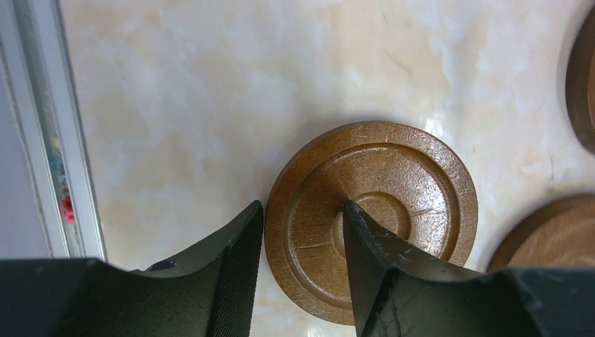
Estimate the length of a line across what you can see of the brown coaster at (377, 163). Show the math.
Real size: about 10.5 cm
Opposite edges: (270, 265), (461, 163)
Size in pixels = sqrt((461 - 270)^2 + (265 - 163)^2) = 217 px
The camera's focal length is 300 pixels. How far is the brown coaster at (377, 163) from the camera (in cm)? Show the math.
Depth = focal length * real size / size in pixels = 300 * 10.5 / 217 = 14.5 cm
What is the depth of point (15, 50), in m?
0.155
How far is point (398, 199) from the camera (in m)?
0.149
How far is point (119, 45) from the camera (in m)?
0.130
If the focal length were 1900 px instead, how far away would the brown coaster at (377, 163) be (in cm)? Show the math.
Depth = focal length * real size / size in pixels = 1900 * 10.5 / 217 = 91.9 cm
